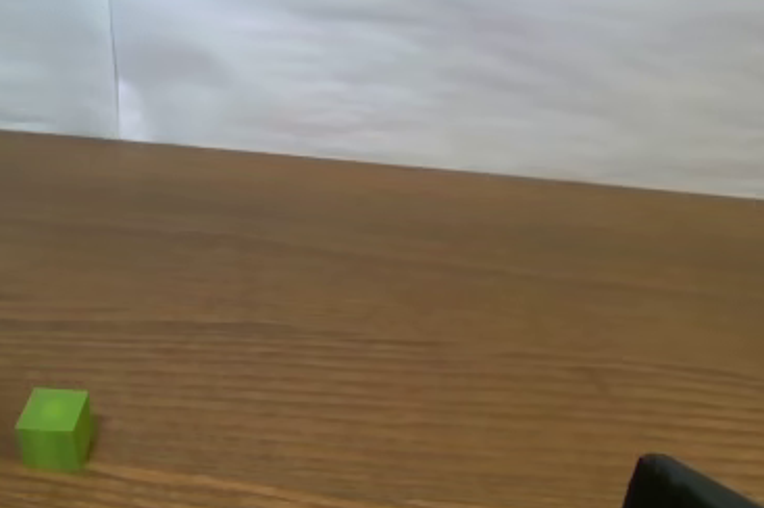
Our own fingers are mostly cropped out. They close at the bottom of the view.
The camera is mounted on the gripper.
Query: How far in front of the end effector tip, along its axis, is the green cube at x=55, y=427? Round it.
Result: around 16 centimetres
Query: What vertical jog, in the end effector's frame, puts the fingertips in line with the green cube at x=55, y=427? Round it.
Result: 13 centimetres down
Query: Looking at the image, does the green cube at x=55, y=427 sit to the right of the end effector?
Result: no
